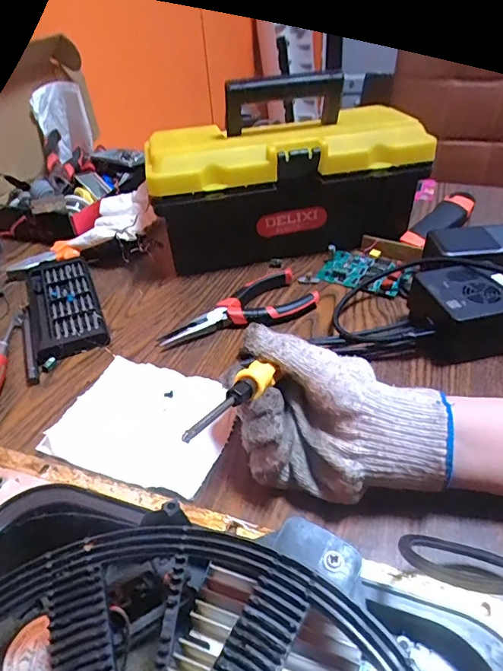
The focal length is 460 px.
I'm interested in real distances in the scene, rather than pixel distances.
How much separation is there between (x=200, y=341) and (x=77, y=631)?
0.273 m

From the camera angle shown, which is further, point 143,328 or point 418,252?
point 418,252

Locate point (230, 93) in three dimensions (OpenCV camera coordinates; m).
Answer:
(-0.020, -0.236, 0.453)

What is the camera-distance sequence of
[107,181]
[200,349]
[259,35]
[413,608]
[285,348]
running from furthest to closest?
[259,35] > [107,181] > [200,349] > [285,348] > [413,608]

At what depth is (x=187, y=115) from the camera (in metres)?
1.234

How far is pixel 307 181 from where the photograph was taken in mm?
473

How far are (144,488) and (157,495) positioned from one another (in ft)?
0.037

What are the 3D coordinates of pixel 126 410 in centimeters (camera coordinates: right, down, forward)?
(-9.9, 6.0, 36.9)

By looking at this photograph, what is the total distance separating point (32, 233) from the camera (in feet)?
1.912

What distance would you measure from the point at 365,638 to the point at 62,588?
127 mm

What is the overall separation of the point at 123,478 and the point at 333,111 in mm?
427

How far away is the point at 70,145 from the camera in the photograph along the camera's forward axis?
2.193 feet

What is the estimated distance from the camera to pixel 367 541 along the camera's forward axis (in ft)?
0.927

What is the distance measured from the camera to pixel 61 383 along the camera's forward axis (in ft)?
1.305

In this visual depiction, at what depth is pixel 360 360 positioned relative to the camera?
298 millimetres

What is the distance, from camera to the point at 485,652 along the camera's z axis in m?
0.215

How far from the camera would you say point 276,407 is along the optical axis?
11.02 inches

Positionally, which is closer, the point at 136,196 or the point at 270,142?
the point at 270,142

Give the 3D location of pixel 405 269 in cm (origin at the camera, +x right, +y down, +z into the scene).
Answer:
(15.3, -6.5, 46.1)

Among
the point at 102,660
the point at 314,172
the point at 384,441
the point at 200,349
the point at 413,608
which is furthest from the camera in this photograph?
the point at 314,172

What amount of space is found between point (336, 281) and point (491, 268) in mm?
149

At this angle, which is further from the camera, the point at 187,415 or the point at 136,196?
the point at 136,196

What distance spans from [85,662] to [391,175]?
0.457 m
